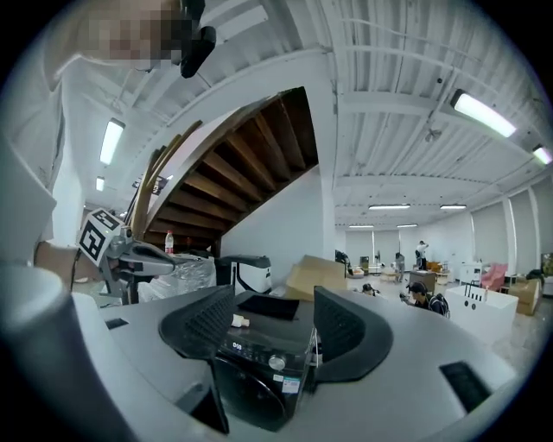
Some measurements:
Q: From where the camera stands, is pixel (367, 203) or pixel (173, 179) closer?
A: pixel (173, 179)
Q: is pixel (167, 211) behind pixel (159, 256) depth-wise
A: yes
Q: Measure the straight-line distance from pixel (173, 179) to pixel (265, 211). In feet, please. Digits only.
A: 4.3
